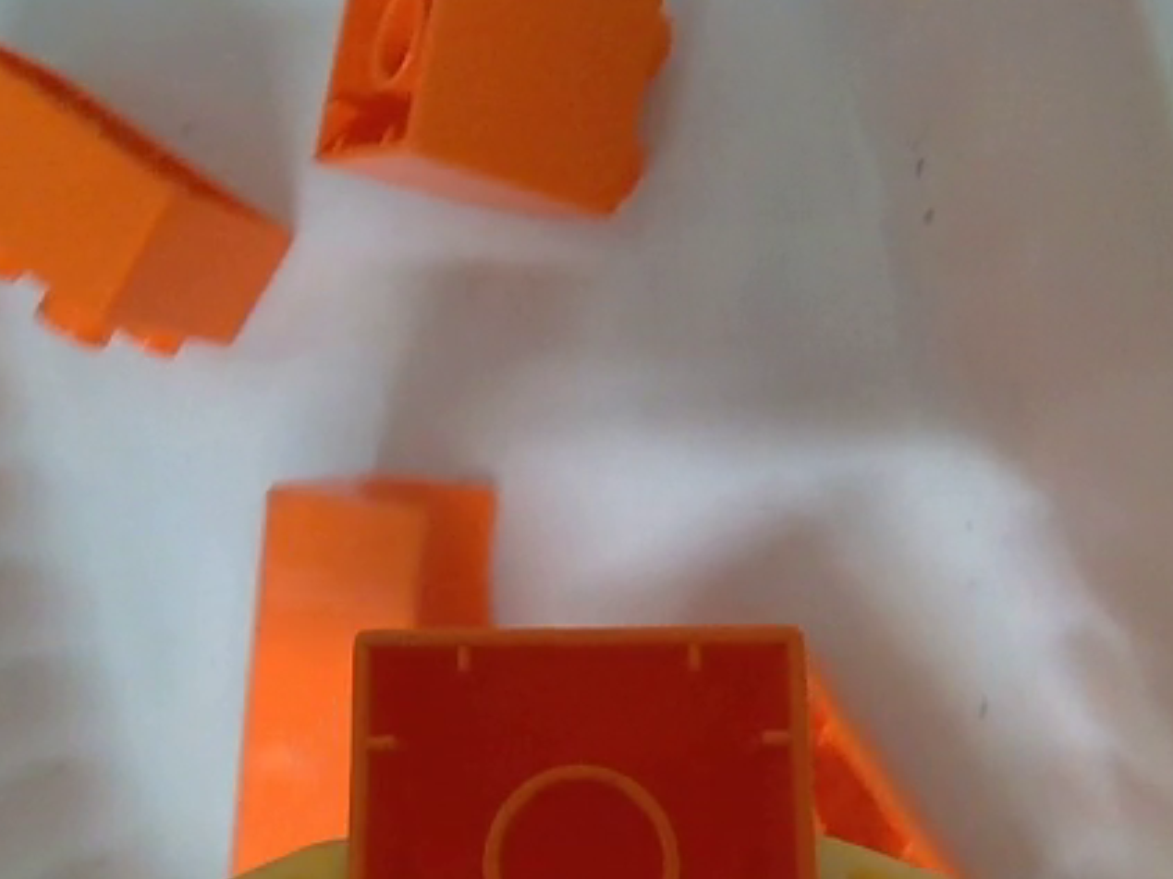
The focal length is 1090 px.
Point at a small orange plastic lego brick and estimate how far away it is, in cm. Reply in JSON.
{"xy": [508, 34], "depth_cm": 12.1}
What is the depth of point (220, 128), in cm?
15.5
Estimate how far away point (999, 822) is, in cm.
13.9
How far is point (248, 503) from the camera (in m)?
0.157
